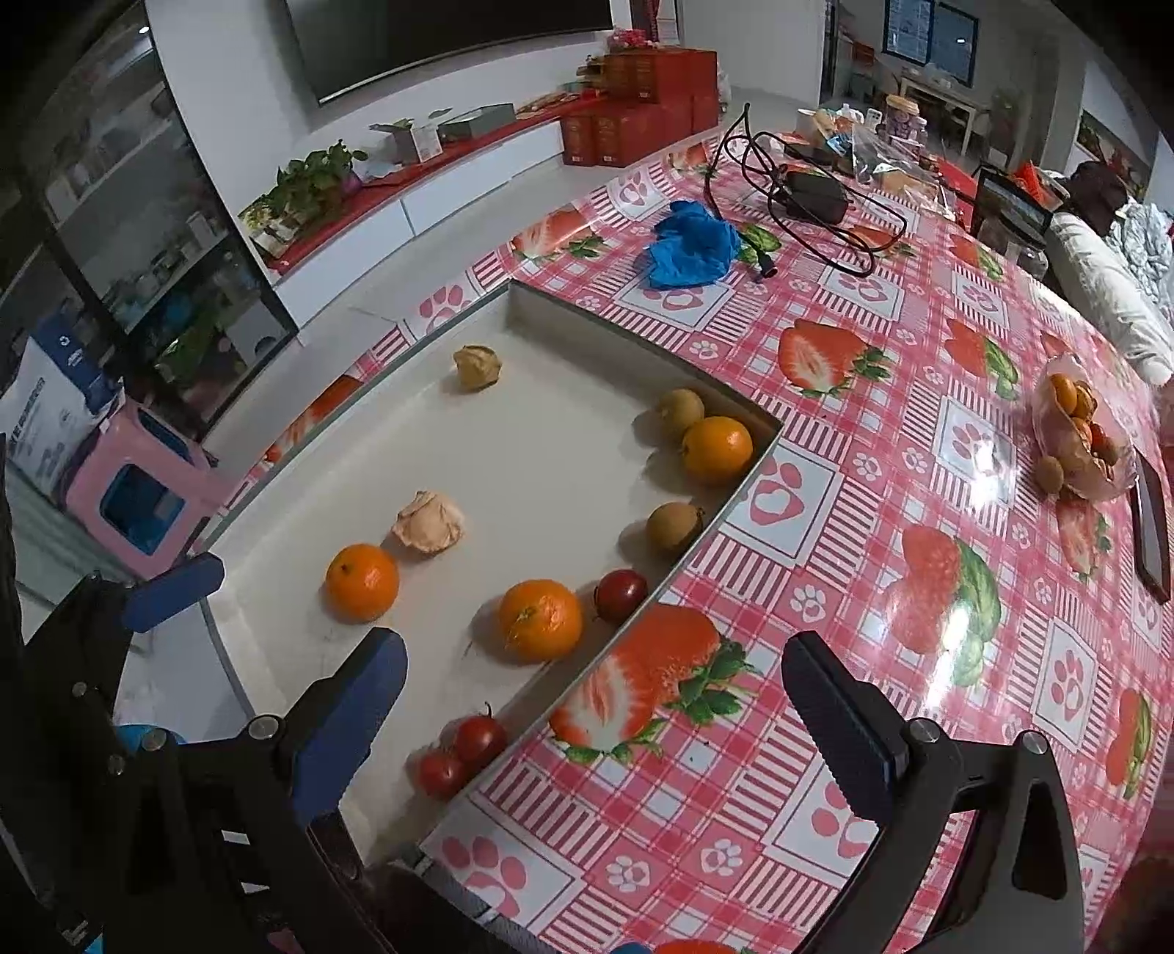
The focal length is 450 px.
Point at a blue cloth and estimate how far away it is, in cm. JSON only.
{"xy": [695, 246], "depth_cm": 32.5}
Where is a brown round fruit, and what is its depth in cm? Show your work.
Position in the image: (674, 525)
Opposite edges: (656, 549), (688, 504)
Size in pixels = √((688 - 656)² + (549 - 504)²) = 55 px
True size ≈ 2.4 cm
Depth = focal length × true size / size in pixels = 450 × 2.4 / 55 = 19.6 cm
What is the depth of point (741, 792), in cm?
15.7
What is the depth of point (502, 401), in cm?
26.9
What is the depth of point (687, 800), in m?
0.16
